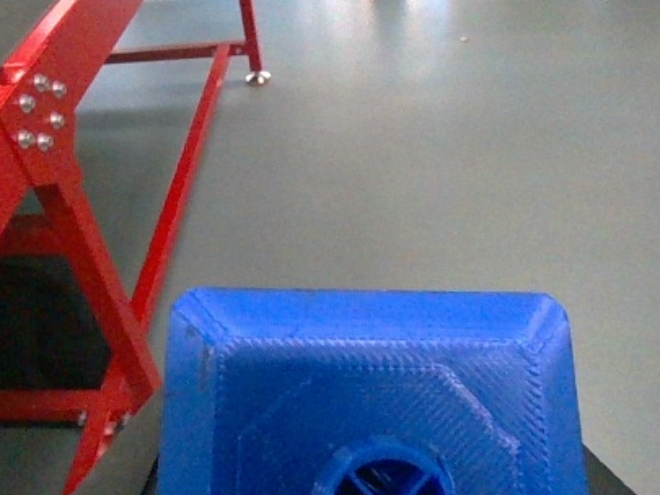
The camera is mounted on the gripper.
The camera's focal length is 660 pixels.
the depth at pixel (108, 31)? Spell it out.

nine hundred thirty-four millimetres

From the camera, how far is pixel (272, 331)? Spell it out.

sixty-five millimetres

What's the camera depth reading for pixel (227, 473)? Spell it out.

sixty-two millimetres

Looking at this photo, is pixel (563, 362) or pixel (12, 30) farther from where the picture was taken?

pixel (12, 30)

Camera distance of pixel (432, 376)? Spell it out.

sixty-five millimetres

